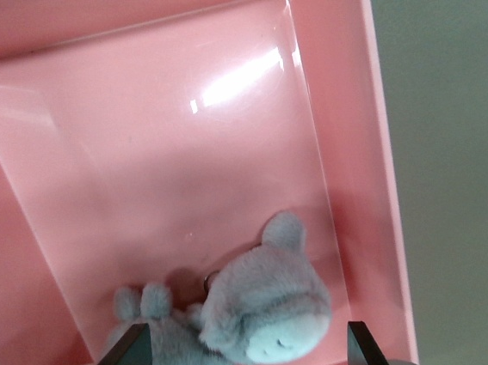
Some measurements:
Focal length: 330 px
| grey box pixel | not in frame |
| plush pixel | 262,309 |
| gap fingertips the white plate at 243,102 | not in this picture |
